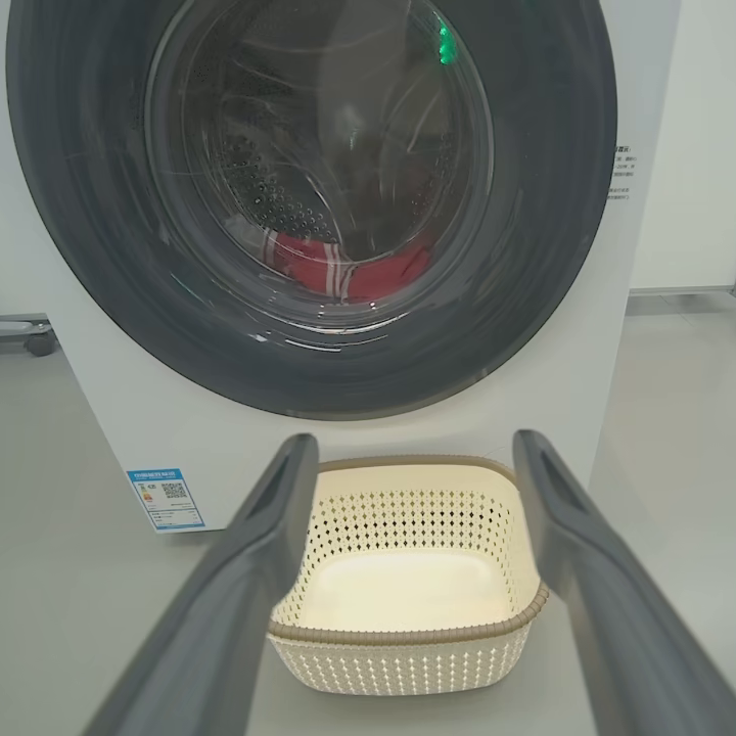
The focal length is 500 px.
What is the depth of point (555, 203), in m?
0.415
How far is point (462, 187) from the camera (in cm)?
45.7
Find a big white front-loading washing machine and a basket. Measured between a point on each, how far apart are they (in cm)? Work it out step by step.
Big white front-loading washing machine: pixel (318, 185), depth ≈ 51.2 cm
Basket: pixel (404, 614), depth ≈ 56.7 cm
Gap across the image ≈ 47.4 cm
Depth gap = 56.7 - 51.2 = 5.5 cm
Straight-line distance = √(gap across the image² + depth gap²) = √(47.4² + 5.5²) = 47.7 cm
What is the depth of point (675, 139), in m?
0.981
